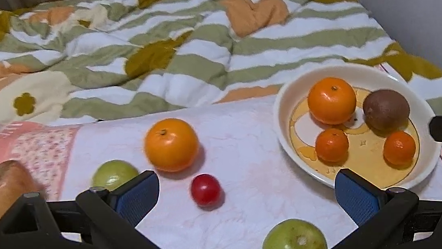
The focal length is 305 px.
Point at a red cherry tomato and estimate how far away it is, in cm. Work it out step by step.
Location: (206, 190)
Opposite edges: (205, 173), (205, 205)
Apparent span = 205 - 173 = 32 px
Real span ≈ 3.1 cm
Distance = focal length · real span / apparent span = 305 · 3.1 / 32 = 29.5 cm
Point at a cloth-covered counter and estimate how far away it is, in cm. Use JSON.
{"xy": [247, 130], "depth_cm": 35.9}
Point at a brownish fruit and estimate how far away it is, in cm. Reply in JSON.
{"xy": [5, 186], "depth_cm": 23.1}
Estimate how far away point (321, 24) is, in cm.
87.7
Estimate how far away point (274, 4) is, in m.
0.922
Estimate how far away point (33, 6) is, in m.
1.108
